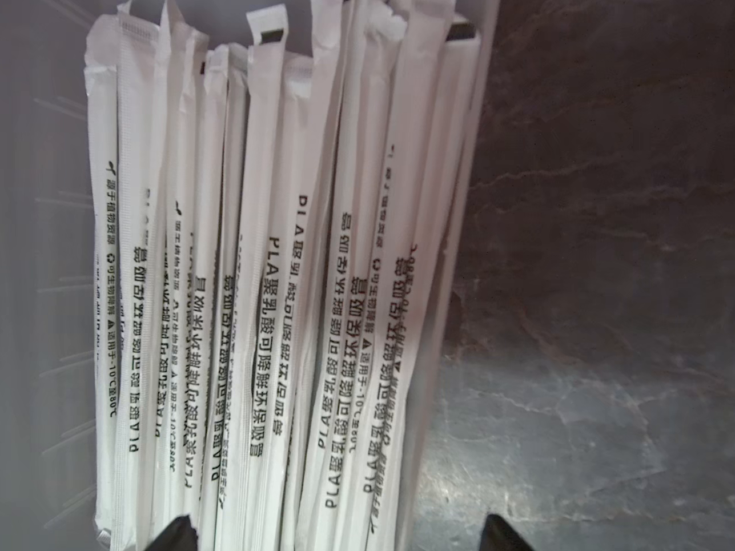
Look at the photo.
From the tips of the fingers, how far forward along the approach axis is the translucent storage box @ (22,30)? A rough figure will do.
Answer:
5 in
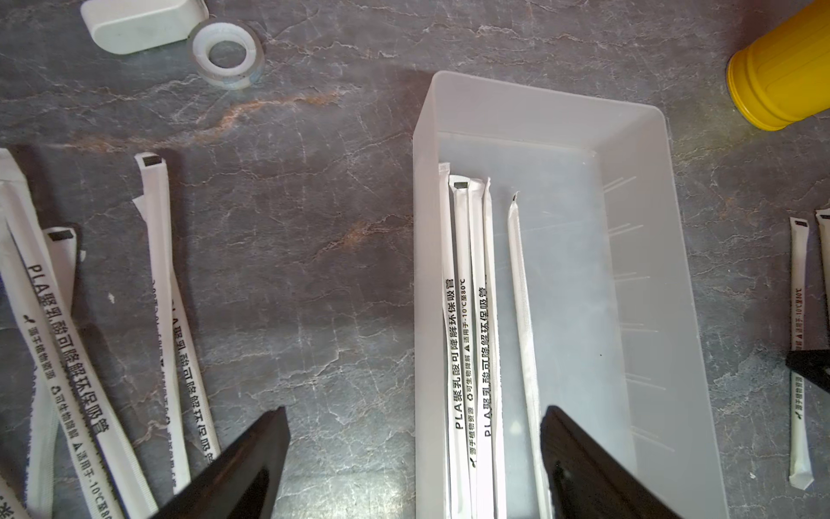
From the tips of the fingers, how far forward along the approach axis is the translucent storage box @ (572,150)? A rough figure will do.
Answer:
8 in
